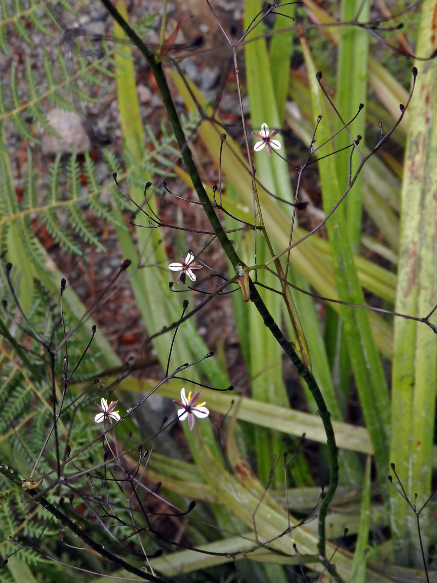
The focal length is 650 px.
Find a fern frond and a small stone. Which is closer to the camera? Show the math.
Fern frond: pixel (35, 100), depth ~ 41.5 cm
Small stone: pixel (66, 133), depth ~ 53.9 cm
Compare the depths: 41.5 < 53.9
Answer: fern frond
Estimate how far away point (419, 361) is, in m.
0.360
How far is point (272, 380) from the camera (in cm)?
42.6
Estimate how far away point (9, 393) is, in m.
0.395
